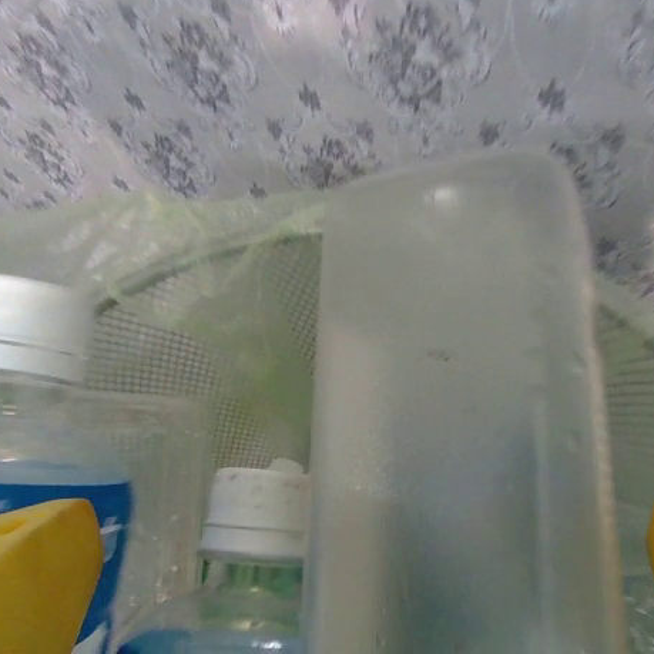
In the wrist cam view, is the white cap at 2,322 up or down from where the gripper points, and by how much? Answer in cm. Jog 1.4 cm up.
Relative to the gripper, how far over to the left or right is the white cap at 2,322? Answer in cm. Looks like 8.7 cm to the left.
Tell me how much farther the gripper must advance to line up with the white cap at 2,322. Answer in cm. The white cap at 2,322: 4.7 cm.
